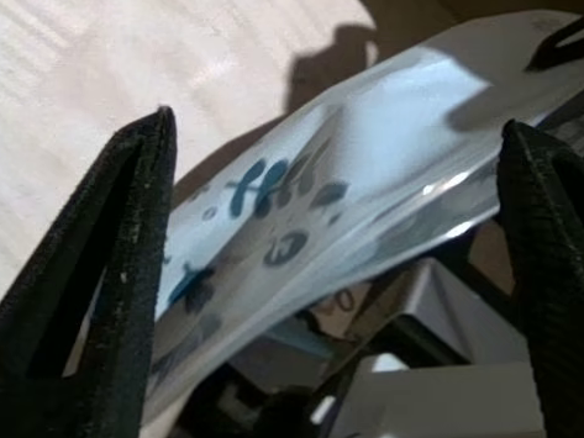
**Question:** Camera-to-bag seen at (347, 193) range? Measure in cm.
**Answer:** 23.2 cm.

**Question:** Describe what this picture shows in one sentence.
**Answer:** Two gripper fingers are on either side of a shiny plastic packet with printed writing, with a pale surface at the upper left and some grey and dark objects below.

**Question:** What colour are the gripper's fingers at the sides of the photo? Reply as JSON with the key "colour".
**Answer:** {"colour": "black"}

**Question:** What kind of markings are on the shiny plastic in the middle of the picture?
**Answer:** Dark blue-green printed characters

